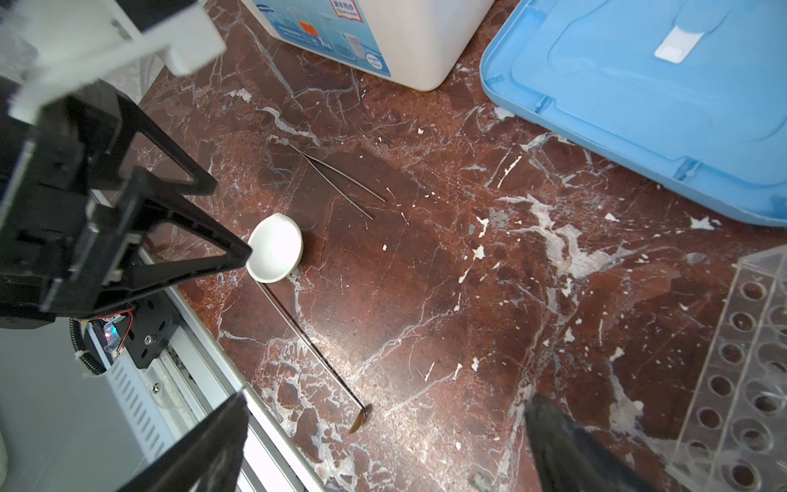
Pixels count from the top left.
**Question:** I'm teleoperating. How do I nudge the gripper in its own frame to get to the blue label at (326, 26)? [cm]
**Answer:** left: 5.3, then up: 14.9, then forward: 28.3

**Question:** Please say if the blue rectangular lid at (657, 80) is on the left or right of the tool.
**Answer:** right

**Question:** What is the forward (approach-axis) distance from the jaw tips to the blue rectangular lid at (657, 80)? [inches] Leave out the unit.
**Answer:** 6.9

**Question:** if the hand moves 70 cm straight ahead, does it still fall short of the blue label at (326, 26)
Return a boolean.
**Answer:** false

